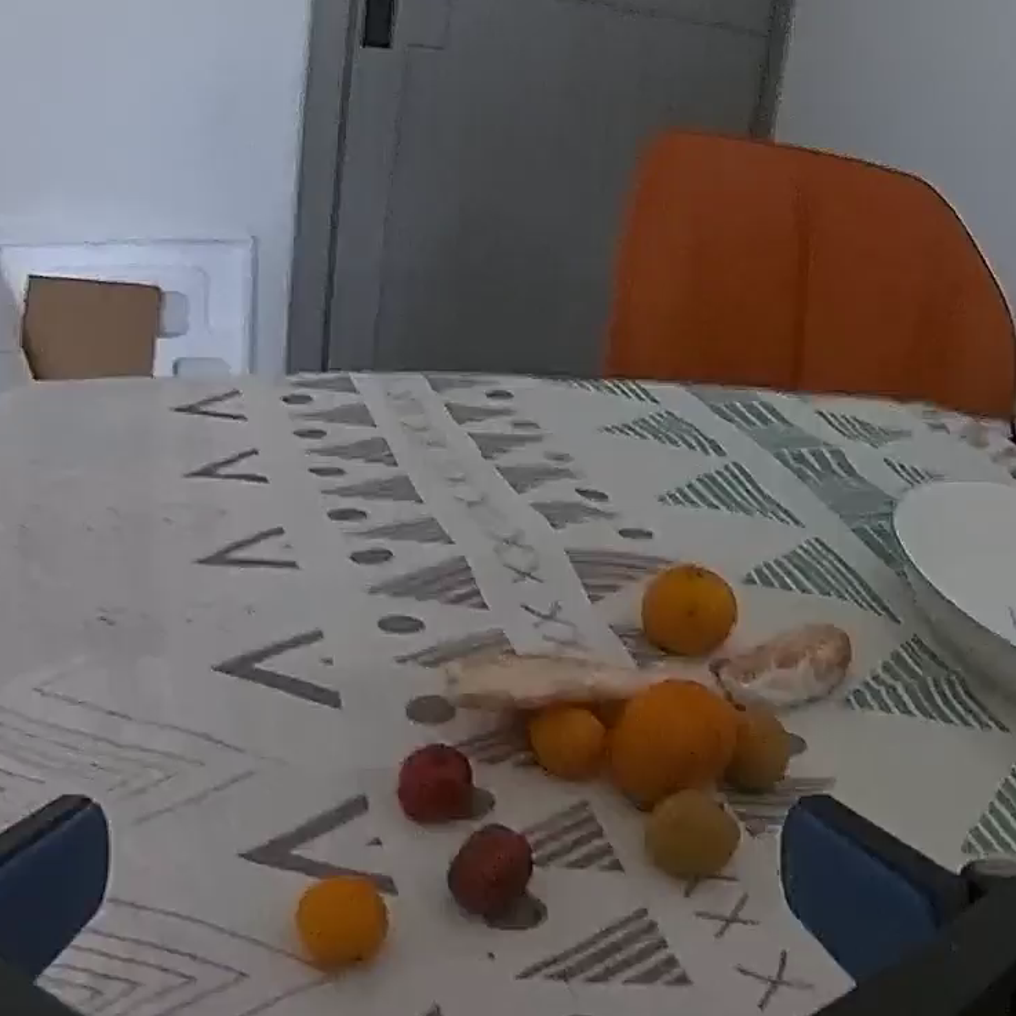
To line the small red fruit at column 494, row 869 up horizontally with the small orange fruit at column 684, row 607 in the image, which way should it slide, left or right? right
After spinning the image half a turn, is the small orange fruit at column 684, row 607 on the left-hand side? yes
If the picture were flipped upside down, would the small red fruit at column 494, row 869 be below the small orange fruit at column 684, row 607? no
